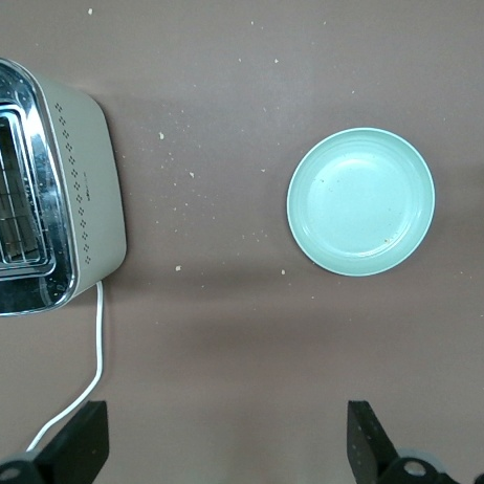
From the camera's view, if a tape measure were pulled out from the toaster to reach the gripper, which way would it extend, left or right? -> right
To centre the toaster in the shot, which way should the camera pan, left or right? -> left
